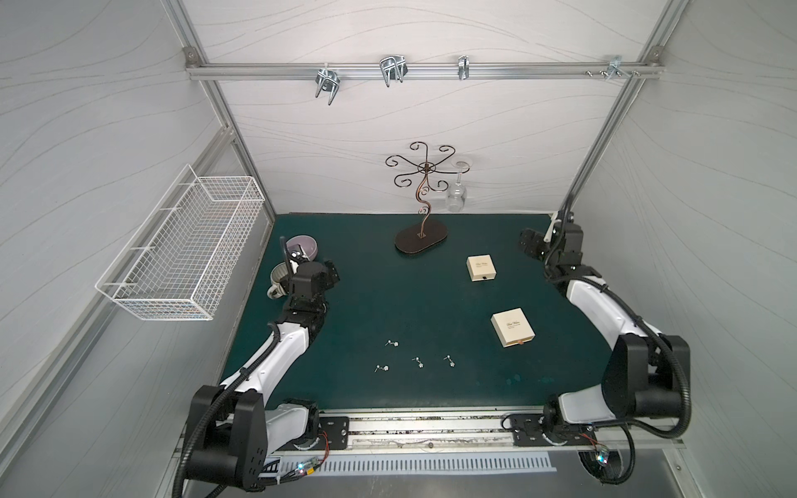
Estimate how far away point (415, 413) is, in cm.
79.1
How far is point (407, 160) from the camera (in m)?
0.957
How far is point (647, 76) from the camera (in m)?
0.818
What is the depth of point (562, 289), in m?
0.648
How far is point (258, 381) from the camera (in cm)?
45.4
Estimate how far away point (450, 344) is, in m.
0.902
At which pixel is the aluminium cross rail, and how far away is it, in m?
(415, 70), 0.809 m
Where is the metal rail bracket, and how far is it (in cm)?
(615, 66), 78.7 cm
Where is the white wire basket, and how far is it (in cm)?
(217, 219), 78.3 cm
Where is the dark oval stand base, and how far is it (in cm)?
(414, 238), 114.3 cm
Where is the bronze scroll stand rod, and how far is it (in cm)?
(429, 211), 107.3 cm
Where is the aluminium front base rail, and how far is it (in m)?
(481, 431), 0.767 m
